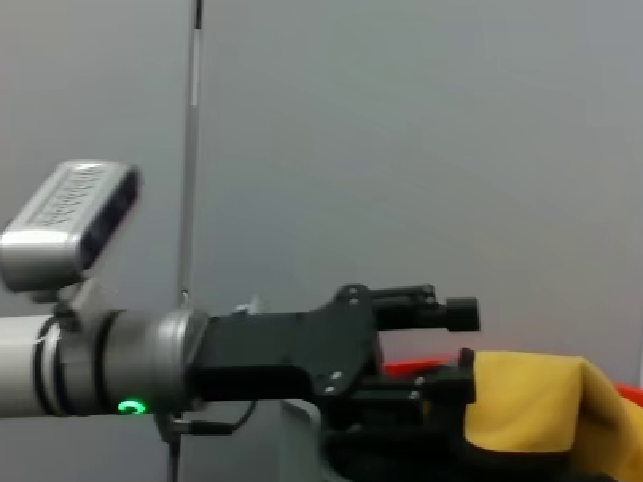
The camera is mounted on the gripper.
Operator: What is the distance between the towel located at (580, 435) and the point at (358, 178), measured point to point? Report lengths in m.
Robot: 0.298 m
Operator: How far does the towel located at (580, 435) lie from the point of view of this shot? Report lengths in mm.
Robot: 548 mm
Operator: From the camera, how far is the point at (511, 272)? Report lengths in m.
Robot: 0.820 m
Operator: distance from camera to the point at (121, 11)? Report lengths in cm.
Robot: 70.5 cm
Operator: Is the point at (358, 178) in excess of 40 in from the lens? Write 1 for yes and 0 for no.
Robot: 0
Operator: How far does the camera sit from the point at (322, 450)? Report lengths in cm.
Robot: 58.7 cm
